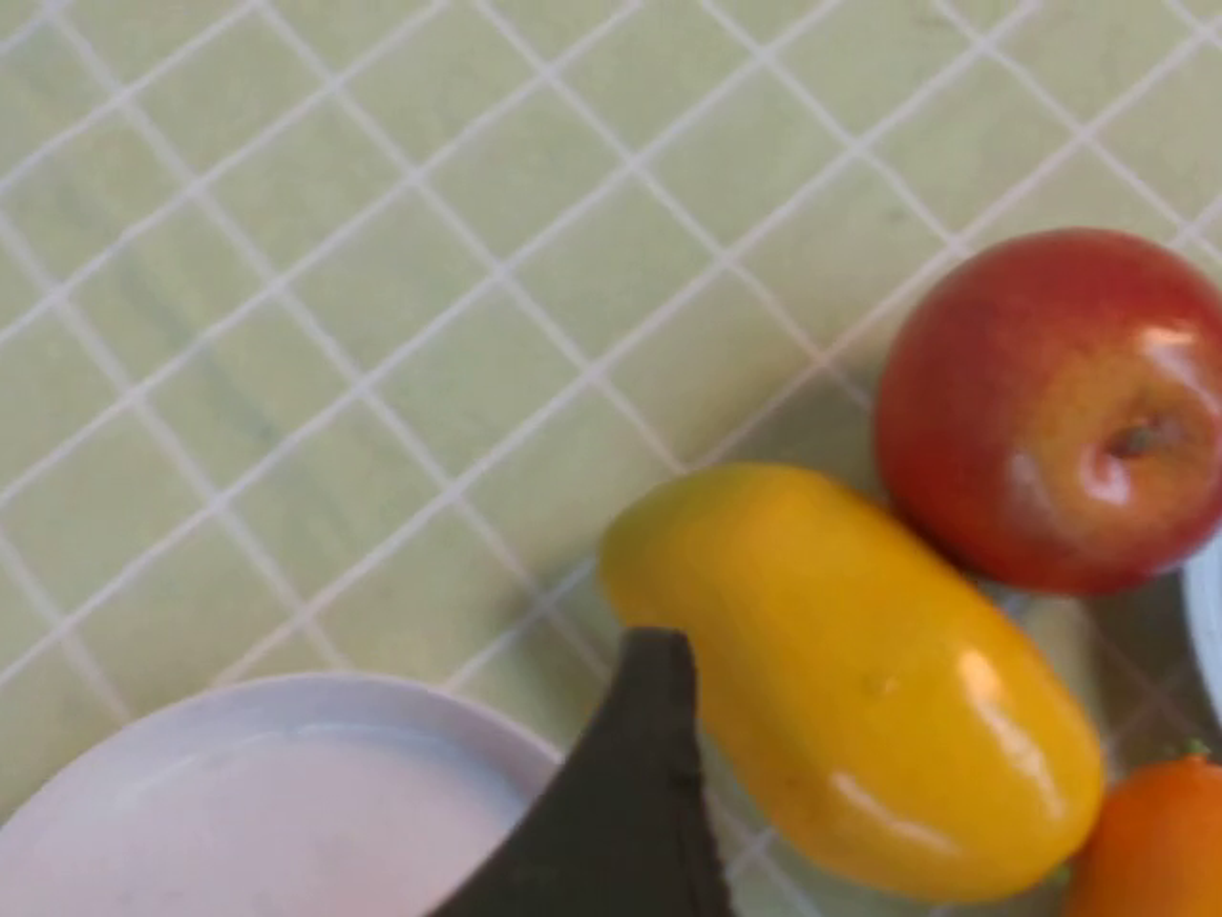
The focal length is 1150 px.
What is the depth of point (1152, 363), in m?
0.23
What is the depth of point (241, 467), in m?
0.31
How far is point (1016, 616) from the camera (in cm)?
28.9
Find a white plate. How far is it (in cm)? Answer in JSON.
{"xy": [298, 793], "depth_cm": 28.6}
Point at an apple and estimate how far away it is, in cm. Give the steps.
Position in the image: (1051, 405)
Opposite edges: (1048, 232), (1048, 591)
Apparent size = 591 - 232 = 359 px
Physical size: about 7.7 cm
Distance = focal length * physical size / apparent size = 1150 * 7.7 / 359 = 24.7 cm
